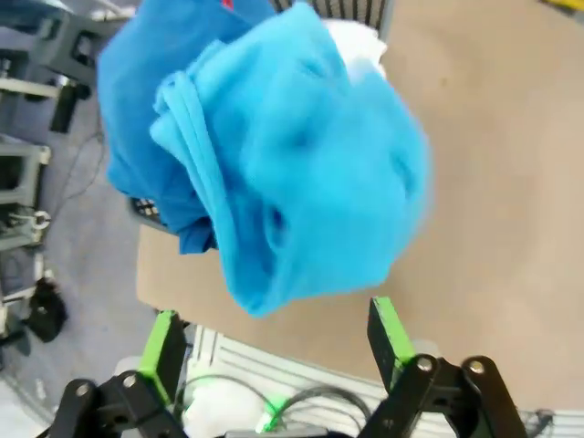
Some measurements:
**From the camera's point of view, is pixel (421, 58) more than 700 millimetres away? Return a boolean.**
False

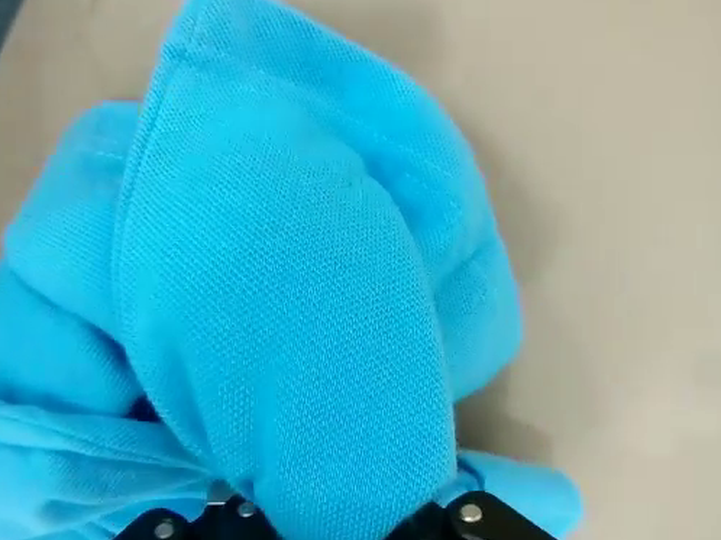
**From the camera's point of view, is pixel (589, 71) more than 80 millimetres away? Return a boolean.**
True

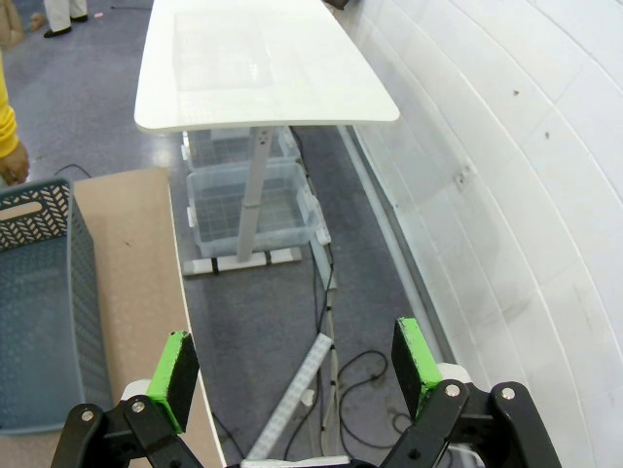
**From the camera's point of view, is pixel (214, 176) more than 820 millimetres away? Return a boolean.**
True

